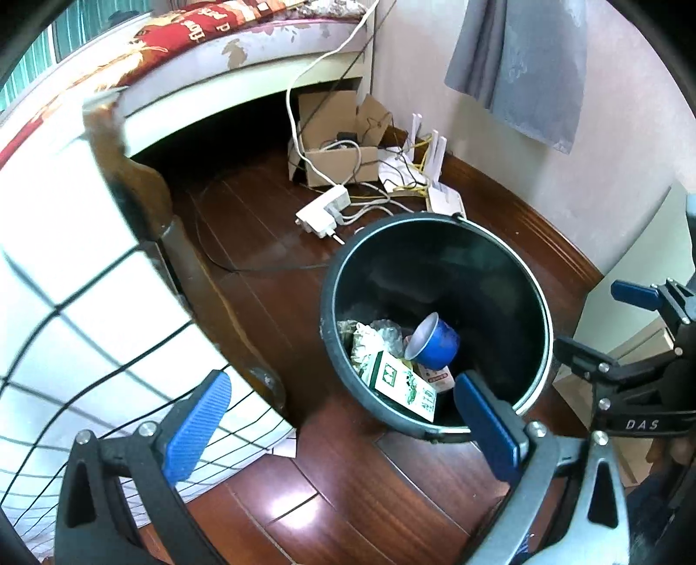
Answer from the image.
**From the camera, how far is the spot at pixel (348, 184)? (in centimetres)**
69.5

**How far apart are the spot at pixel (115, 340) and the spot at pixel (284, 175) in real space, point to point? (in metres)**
0.782

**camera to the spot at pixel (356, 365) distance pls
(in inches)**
14.3

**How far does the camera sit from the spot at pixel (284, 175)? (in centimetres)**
74.5

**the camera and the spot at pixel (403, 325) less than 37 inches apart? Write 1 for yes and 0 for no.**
1

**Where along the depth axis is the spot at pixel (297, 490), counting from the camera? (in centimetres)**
33.6

